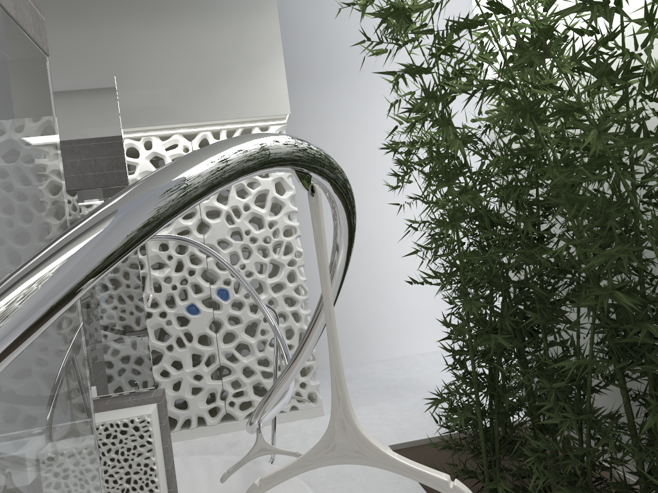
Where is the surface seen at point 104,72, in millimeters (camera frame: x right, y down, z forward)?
(-2104, -1628, 5339)

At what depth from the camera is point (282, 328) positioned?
19.5 ft

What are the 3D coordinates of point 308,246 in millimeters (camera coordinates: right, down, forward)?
(-295, -5, 8307)

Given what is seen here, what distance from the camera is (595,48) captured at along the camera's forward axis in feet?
7.55

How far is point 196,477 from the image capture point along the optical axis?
434 cm

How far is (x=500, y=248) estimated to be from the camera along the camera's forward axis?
327 cm

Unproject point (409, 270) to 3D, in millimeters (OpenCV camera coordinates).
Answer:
(1210, 361, 8548)

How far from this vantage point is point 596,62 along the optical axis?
7.02 feet

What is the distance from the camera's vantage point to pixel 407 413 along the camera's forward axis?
5.75 metres

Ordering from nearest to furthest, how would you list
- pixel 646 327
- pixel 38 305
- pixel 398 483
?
pixel 38 305, pixel 646 327, pixel 398 483

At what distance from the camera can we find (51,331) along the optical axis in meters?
1.65

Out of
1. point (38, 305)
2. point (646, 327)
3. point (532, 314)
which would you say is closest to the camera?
point (38, 305)

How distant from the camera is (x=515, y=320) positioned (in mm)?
3562

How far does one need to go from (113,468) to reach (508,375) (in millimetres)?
2984

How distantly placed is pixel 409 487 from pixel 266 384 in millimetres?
2259

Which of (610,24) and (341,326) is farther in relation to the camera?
(341,326)

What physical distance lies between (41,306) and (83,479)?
152 cm

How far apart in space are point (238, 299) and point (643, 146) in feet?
14.2

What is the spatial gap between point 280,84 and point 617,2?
3787 mm

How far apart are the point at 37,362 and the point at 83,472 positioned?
478 millimetres

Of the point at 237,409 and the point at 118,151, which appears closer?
the point at 118,151

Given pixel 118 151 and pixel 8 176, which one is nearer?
pixel 8 176

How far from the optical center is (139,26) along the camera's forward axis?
5399 mm
